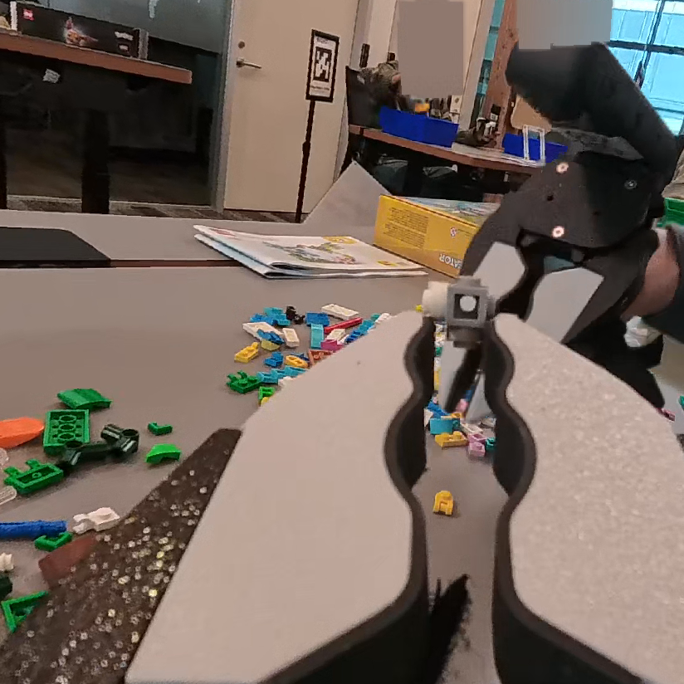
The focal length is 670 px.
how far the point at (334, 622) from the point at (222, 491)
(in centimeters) 2.6 cm
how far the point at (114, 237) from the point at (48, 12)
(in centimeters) 155.2 cm
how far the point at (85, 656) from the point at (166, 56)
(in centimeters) 445.3 cm
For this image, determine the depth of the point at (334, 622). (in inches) 2.7 in
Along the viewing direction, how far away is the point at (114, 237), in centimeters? 64.2 cm
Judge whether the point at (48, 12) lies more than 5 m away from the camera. no
